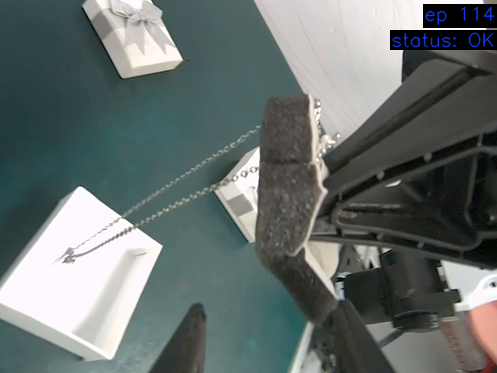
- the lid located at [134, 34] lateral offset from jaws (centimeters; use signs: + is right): -13
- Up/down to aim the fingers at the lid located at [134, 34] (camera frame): up
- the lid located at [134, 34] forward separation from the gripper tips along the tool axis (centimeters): 27
